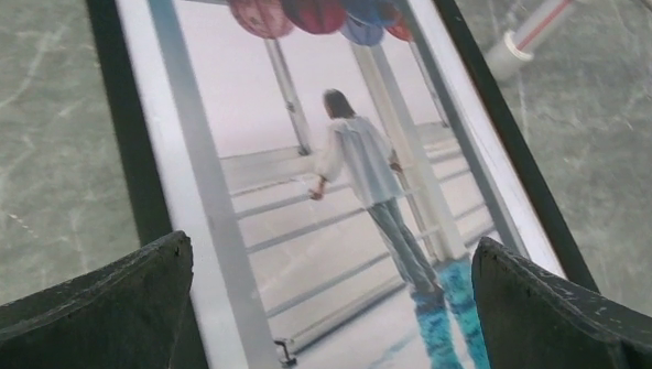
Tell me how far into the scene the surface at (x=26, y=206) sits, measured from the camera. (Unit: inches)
11.6 in.

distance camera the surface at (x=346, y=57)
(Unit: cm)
41.5 cm.

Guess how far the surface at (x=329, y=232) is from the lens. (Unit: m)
0.342 m.

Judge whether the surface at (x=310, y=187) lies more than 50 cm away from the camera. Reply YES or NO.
NO.

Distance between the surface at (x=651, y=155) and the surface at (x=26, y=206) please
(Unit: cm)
59.7 cm.

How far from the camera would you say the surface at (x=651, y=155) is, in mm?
519 mm.

